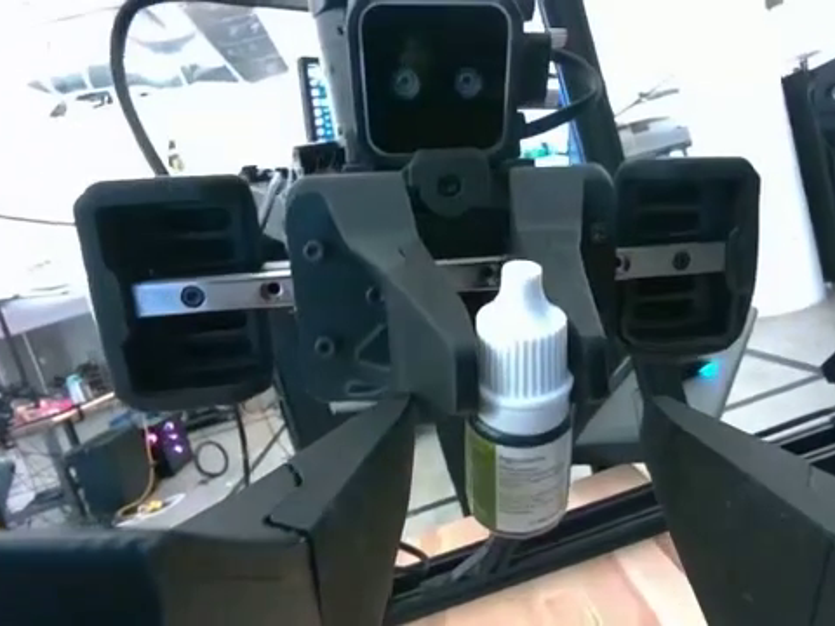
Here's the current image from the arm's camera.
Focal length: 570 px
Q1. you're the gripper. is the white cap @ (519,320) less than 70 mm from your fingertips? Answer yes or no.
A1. yes

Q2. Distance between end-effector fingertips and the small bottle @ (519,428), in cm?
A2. From the fingertips, the distance to the small bottle @ (519,428) comes to 2.4 cm.

